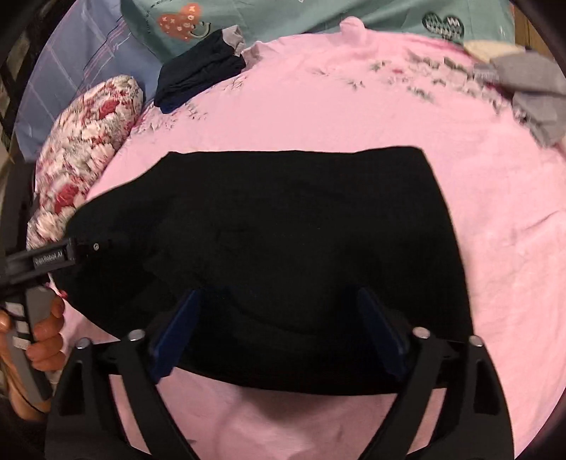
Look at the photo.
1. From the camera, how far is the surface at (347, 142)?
The depth is 20.3 cm.
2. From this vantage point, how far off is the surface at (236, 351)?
I'd estimate 11.1 cm.
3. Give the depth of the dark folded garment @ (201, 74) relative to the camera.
35.5 cm from the camera.
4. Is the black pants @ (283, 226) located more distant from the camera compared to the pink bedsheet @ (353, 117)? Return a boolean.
False
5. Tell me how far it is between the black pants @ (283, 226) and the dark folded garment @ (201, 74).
Somewhere around 42.6 cm.
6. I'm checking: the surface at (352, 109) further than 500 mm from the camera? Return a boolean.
False
